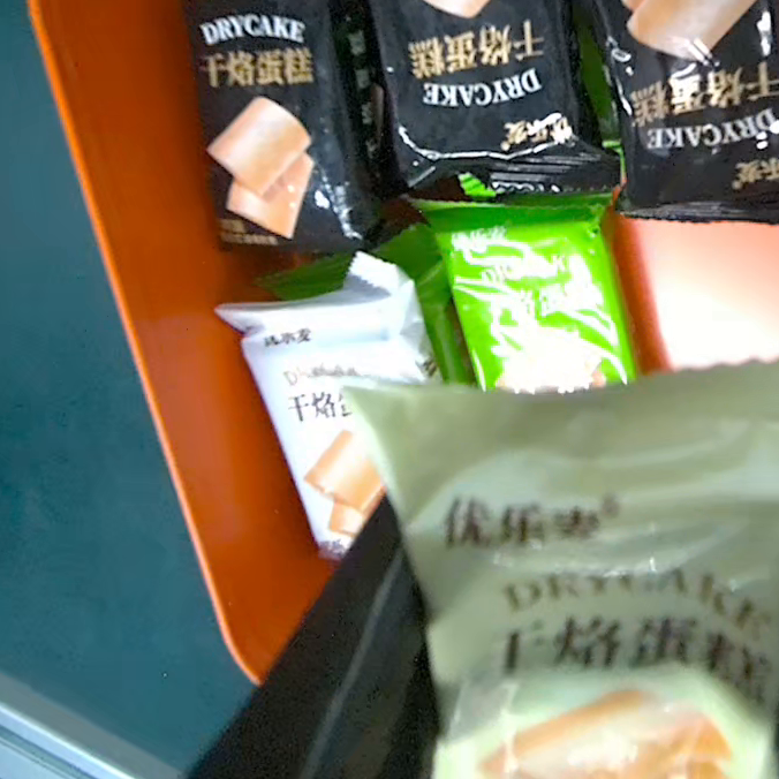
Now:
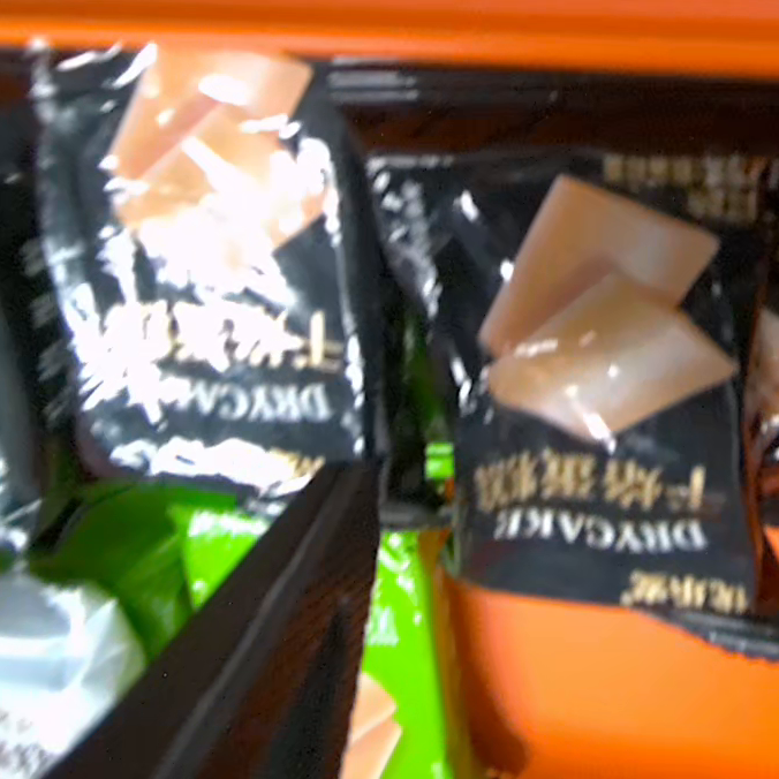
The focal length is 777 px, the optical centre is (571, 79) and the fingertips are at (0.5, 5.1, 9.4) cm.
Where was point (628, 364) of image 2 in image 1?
out of view
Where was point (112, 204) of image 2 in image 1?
out of view
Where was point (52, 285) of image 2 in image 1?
[372, 48]
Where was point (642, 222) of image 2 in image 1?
out of view
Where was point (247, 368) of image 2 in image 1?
[489, 68]
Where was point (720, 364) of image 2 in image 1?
out of view
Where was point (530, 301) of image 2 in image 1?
out of view
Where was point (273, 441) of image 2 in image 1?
[508, 117]
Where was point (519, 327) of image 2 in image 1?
out of view
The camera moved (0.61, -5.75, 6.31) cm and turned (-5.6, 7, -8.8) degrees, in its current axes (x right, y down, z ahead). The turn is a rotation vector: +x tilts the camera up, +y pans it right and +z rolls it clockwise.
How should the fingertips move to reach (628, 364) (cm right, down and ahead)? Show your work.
Match in image 1: out of view, so can't triangulate
Depth ≈ 9.0 cm
Right of the camera ≈ 0.6 cm
Down from the camera ≈ 3.1 cm
From the fingertips = (right, down, depth) − fingertips = (0.6, 3.1, 9.0) − (0.5, 5.1, 9.4) = (0.1, -2.0, -0.4) cm
If I closed now, would that point be between the fingertips? no
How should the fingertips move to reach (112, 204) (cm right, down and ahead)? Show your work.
Match in image 1: out of view, so can't triangulate
Depth ≈ 9.8 cm
Right of the camera = (x − centre x) × depth / focal length = (112 − 571) × 9.8 / 777 = -5.8 cm
Down from the camera = (y − centre y) × depth / focal length = (204 − 79) × 9.8 / 777 = 1.6 cm
From the fingertips = (right, down, depth) − fingertips = (-5.8, 1.6, 9.8) − (0.5, 5.1, 9.4) = (-6.3, -3.5, 0.4) cm
If I closed now, would that point be between the fingertips? no
